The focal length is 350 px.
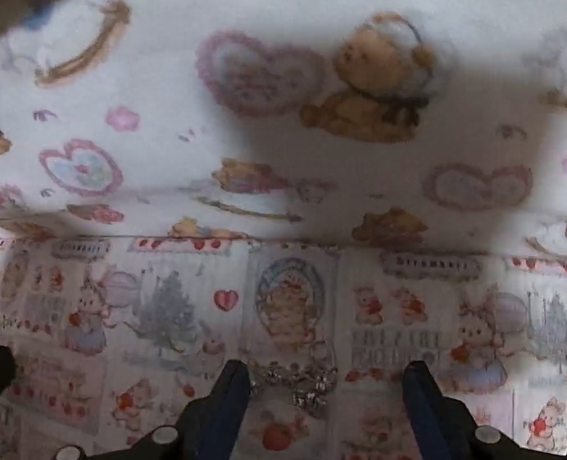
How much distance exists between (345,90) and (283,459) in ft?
0.394

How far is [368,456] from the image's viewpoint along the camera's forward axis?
102mm

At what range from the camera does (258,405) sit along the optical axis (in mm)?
118

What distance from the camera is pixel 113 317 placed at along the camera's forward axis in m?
0.144

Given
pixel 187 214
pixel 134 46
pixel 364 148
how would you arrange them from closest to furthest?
pixel 134 46, pixel 364 148, pixel 187 214

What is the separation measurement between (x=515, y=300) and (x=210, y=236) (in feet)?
0.445

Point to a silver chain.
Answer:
(297, 380)

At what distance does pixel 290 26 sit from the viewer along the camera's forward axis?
60 mm

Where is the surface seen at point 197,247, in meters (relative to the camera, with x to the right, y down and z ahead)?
(-0.039, 0.007, 0.153)

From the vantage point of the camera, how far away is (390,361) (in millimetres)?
118

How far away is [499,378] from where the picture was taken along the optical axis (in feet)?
0.356

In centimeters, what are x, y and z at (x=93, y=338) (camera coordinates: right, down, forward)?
(-9.0, 4.7, 14.0)

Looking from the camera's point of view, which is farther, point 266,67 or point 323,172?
point 323,172

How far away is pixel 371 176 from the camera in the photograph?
100 mm

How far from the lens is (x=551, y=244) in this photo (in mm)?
114

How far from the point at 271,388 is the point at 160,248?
0.081 meters

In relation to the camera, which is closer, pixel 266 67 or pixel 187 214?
pixel 266 67

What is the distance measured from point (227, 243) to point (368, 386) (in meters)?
0.083
